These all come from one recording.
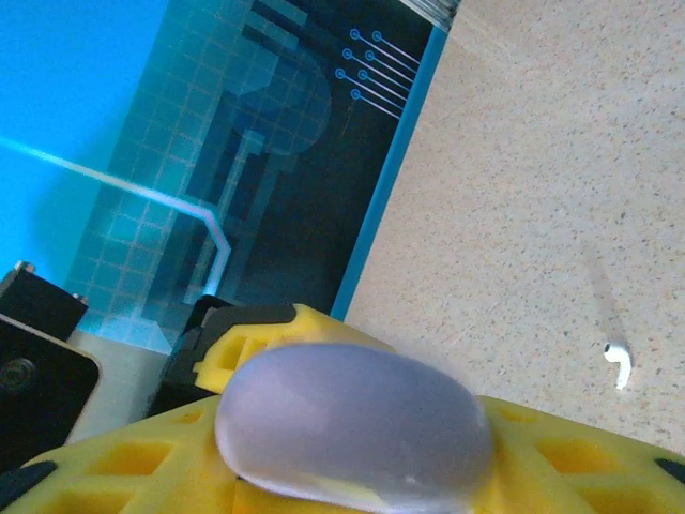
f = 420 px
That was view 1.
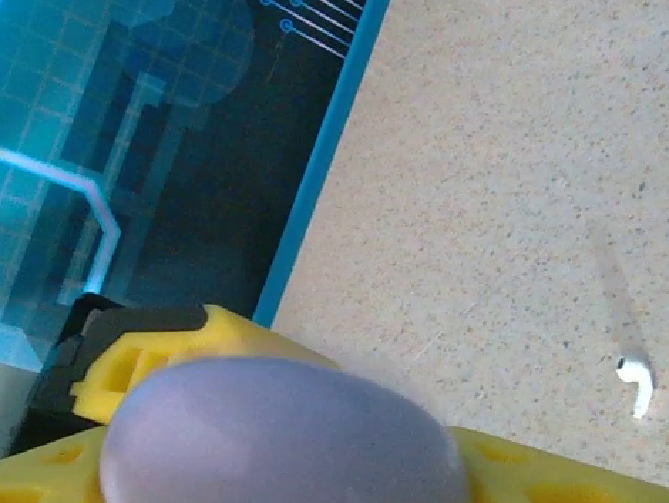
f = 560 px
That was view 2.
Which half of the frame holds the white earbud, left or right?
right
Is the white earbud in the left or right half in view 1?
right
